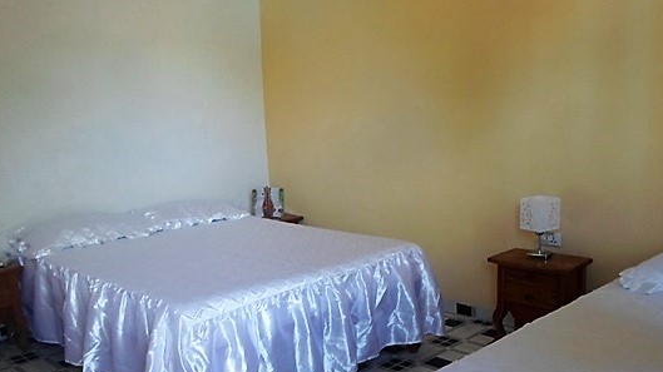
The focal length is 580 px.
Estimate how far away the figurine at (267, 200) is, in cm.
477.9
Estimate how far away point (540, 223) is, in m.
3.16
